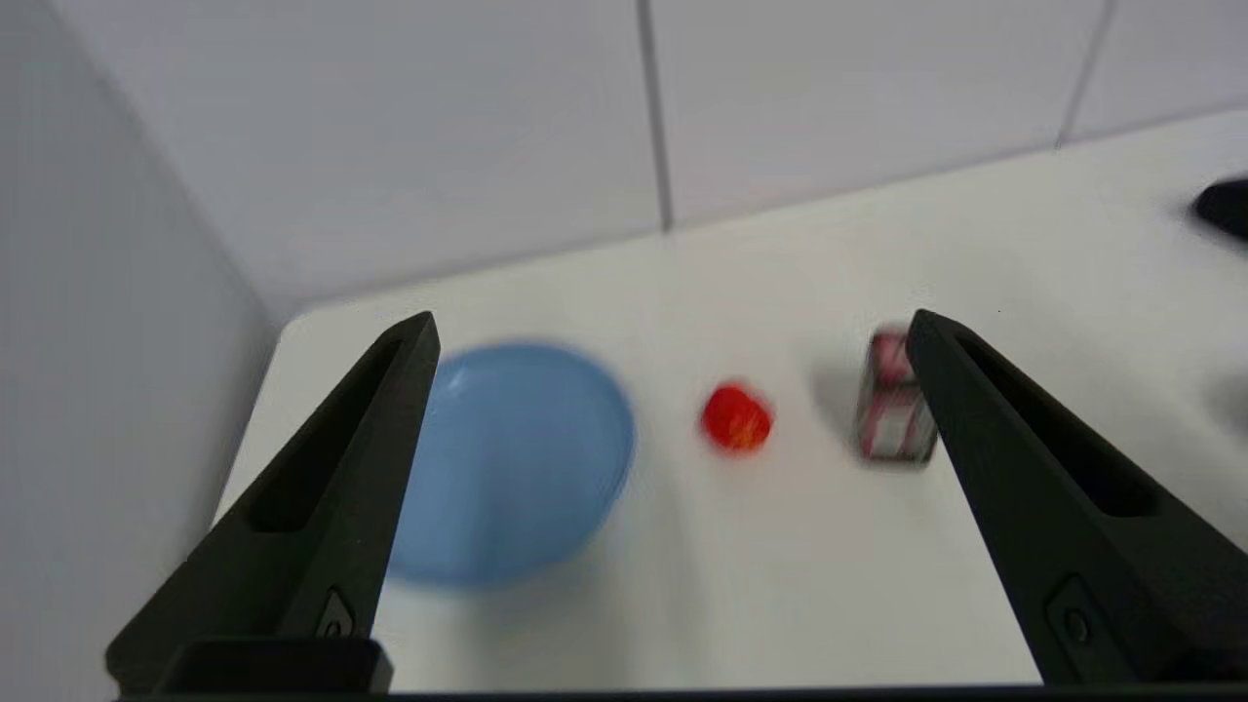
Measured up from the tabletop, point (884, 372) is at 79 mm.
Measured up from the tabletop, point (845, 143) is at 49 mm.
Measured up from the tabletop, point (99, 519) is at 59 mm.
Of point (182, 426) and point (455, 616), point (182, 426) is higher.
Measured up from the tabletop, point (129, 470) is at 56 mm.
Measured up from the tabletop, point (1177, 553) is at 264 mm.
